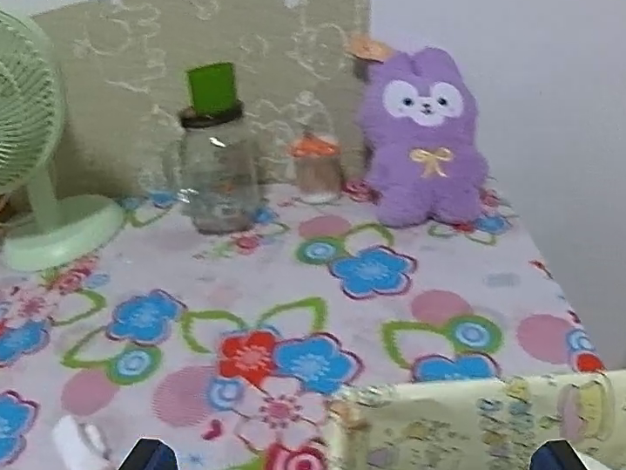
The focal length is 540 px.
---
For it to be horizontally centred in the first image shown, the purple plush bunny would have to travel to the left.
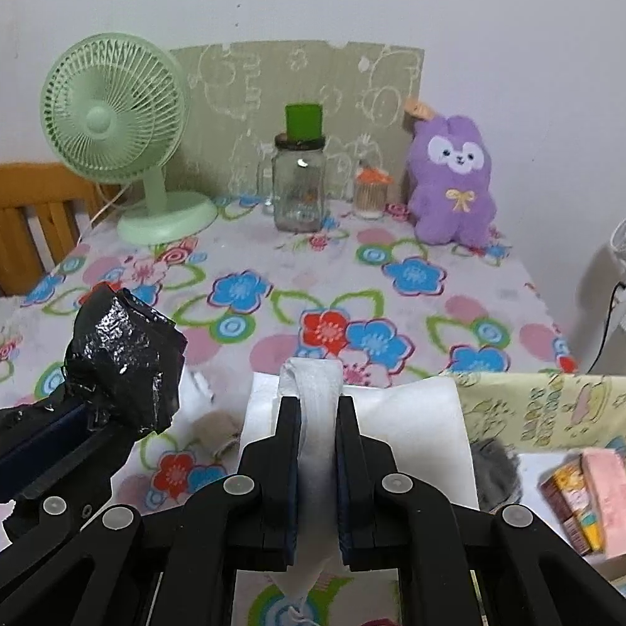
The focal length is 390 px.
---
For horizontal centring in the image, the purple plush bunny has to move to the left.
